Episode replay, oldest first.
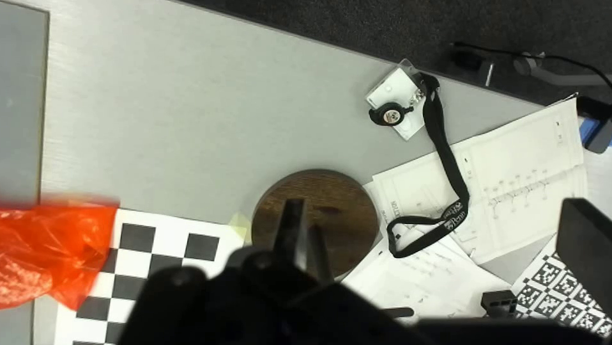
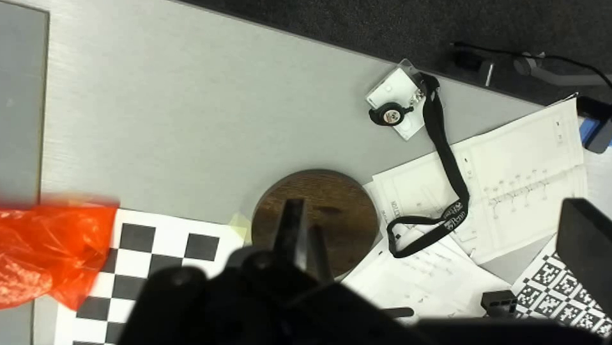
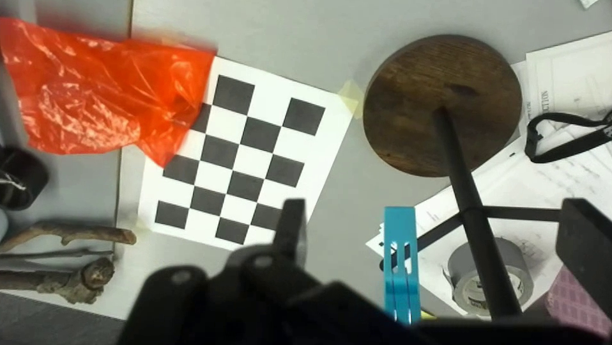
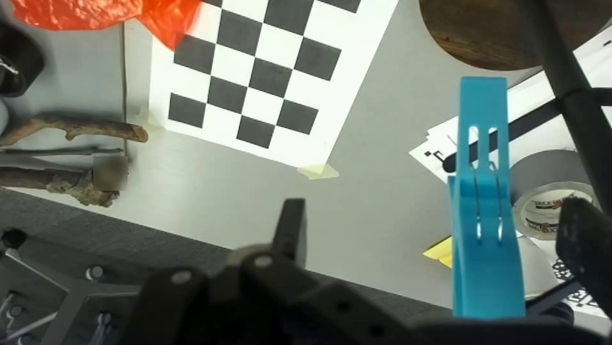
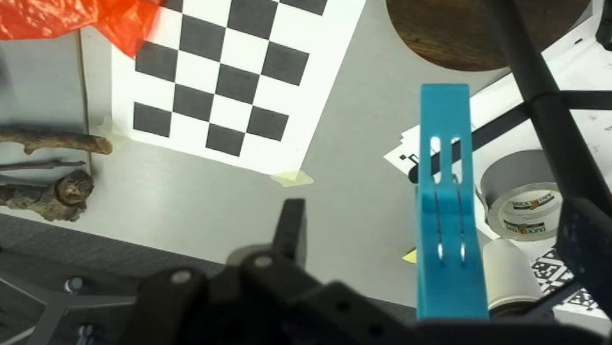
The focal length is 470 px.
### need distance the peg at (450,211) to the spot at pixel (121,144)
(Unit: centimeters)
47.2 cm

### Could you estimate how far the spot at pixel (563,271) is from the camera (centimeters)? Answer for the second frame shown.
70.6 cm

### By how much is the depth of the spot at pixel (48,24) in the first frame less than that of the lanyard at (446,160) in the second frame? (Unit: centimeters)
9.3 cm

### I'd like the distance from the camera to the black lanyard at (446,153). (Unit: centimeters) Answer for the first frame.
59.4 cm

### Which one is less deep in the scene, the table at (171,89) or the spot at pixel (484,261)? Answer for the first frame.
the table at (171,89)

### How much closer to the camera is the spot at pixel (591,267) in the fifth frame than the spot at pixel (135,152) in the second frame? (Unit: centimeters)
44.0 cm

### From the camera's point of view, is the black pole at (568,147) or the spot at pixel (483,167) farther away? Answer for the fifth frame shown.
the spot at pixel (483,167)

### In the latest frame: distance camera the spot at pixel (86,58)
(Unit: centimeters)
48.3 cm

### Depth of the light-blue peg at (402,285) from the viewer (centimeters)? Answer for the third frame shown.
28.8 cm

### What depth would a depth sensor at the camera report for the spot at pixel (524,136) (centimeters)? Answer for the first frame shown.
60.3 cm

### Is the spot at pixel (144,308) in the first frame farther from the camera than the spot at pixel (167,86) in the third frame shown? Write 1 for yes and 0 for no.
0

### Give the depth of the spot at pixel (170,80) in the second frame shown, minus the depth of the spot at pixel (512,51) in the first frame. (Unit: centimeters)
-76.3 cm

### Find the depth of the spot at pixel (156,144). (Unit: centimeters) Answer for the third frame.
55.2 cm

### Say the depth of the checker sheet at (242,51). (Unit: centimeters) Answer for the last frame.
45.3 cm

